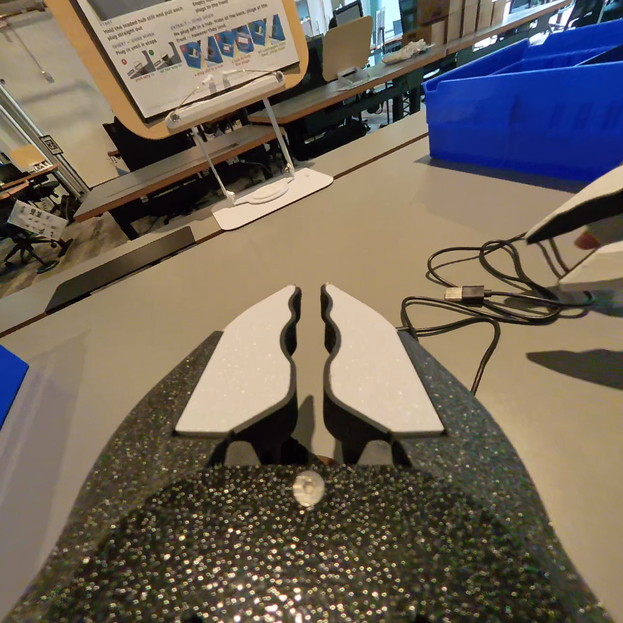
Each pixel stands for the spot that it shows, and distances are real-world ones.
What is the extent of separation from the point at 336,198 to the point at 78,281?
1.561ft

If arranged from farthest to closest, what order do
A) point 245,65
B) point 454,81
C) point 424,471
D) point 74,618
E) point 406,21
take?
point 406,21 > point 245,65 > point 454,81 > point 424,471 > point 74,618

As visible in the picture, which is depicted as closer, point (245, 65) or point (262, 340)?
point (262, 340)

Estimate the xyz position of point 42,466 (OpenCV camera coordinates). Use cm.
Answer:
(-21.8, 12.5, 21.2)

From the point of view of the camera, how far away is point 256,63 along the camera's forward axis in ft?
1.441

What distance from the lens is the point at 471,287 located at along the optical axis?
212mm

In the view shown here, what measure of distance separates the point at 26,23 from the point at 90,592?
8352 mm

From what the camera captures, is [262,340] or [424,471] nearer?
[424,471]

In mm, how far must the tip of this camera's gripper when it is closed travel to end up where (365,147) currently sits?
575

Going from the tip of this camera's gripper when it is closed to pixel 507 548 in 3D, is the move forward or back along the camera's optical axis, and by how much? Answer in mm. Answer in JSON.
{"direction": "back", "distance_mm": 101}

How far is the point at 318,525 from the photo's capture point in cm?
4.5

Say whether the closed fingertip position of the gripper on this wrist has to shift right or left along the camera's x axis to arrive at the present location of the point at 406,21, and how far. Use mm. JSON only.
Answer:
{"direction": "right", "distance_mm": 794}

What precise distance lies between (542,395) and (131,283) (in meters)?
0.493

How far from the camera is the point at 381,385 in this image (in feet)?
0.250

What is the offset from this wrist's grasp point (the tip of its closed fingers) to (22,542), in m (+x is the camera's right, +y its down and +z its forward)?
(-0.191, 0.163, 0.029)

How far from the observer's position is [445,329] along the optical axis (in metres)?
0.202

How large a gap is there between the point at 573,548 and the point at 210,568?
15.8 centimetres

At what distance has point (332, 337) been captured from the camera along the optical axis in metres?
0.099

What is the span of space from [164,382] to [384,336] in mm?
72

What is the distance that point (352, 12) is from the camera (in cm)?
195.9

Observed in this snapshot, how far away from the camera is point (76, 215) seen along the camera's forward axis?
1.317m

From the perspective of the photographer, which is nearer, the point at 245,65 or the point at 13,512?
the point at 13,512

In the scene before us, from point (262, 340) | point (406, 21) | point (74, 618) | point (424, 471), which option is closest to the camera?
point (74, 618)

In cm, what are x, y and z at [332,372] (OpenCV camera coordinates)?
(0.6, 1.9, 8.0)

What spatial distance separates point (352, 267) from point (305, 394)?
6.02 inches

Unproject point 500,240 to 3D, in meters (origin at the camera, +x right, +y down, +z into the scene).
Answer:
(0.180, -0.068, 0.249)

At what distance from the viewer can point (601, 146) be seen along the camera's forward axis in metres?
0.258
